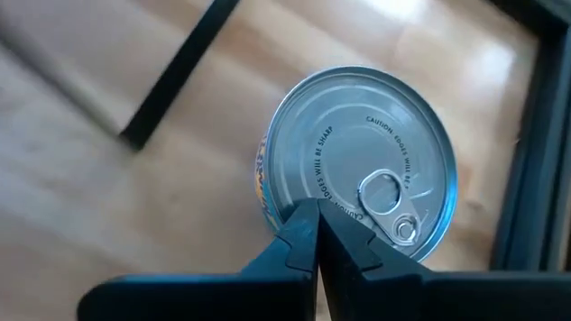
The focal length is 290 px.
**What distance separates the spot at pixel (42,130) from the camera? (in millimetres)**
107 millimetres.

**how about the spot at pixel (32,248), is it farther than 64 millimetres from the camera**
Yes.

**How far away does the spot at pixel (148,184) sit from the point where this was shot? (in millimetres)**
115 millimetres.

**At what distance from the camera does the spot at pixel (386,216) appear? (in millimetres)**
114 millimetres.

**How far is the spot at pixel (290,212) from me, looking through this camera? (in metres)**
0.106 metres.

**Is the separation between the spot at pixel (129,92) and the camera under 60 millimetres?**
No.

